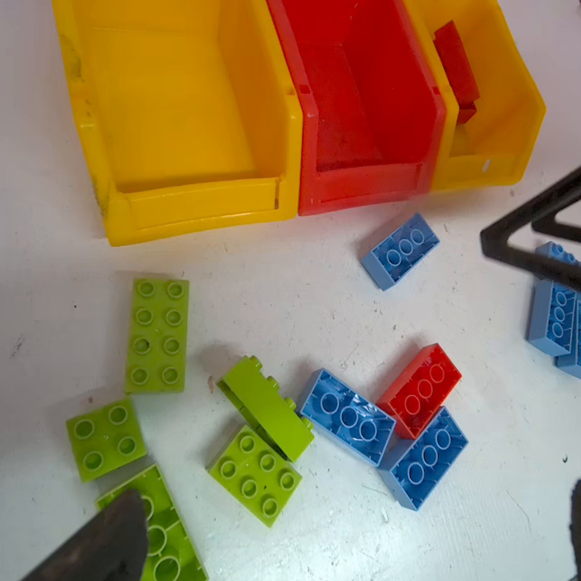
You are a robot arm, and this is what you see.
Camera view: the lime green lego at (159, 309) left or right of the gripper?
Left

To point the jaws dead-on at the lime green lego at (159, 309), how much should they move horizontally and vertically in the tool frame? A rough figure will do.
Left 10 cm, then down 3 cm

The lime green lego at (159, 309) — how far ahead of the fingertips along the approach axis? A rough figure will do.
15 cm

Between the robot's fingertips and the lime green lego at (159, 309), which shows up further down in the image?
The robot's fingertips

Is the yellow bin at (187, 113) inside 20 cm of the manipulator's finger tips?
No

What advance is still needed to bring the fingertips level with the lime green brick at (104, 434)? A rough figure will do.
10 cm

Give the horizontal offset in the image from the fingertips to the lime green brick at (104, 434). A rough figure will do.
Left 12 cm

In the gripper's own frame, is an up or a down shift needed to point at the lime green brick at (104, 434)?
Down

